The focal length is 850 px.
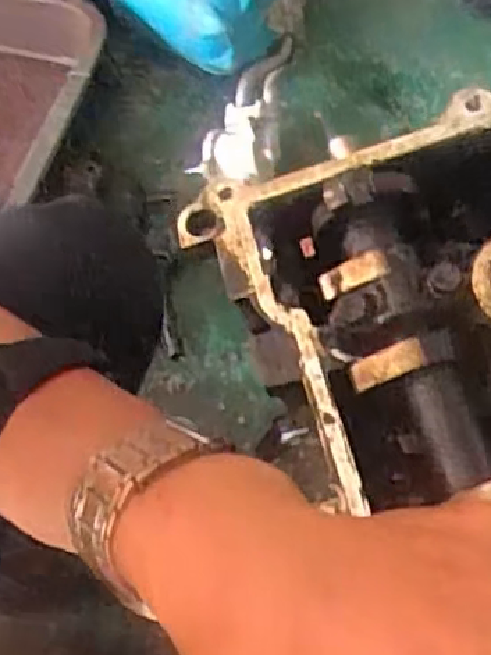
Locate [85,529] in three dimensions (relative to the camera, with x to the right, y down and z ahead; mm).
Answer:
(-46, 57, 255)

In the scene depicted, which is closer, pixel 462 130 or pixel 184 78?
pixel 462 130

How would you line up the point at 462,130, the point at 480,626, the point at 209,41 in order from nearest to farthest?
the point at 480,626
the point at 462,130
the point at 209,41

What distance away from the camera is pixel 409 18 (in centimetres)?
107.6

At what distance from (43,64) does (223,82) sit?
207 mm

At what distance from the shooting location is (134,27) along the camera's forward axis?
970 mm

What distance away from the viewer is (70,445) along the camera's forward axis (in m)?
0.280

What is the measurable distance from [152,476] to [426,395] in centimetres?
9.3

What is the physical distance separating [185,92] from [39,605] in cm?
54.0

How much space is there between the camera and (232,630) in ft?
0.715

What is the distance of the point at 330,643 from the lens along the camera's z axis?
20.5 cm

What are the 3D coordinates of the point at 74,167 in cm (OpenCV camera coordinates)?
(-20.5, -19.3, 101.1)

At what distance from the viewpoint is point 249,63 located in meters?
0.927

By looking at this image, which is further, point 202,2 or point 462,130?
point 202,2

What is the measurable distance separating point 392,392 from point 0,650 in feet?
1.889

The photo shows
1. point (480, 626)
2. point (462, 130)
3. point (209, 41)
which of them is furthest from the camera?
point (209, 41)

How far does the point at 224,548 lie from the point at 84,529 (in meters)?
0.046

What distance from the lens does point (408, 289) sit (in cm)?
28.7

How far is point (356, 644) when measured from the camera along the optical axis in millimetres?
202

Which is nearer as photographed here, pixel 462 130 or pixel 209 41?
pixel 462 130

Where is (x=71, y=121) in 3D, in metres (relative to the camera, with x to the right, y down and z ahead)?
(-0.203, -0.242, 0.979)

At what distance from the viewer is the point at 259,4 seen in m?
0.927

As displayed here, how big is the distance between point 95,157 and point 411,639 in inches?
34.47
